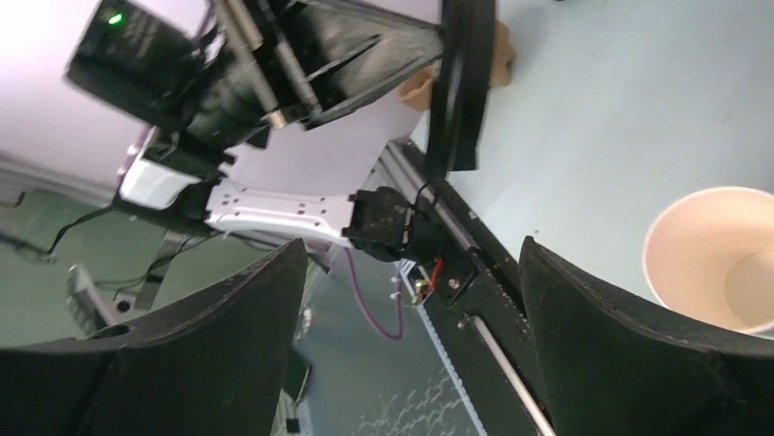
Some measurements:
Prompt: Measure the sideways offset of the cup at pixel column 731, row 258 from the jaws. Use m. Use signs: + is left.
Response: -0.246

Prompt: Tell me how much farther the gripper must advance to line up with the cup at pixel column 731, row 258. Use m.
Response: 0.086

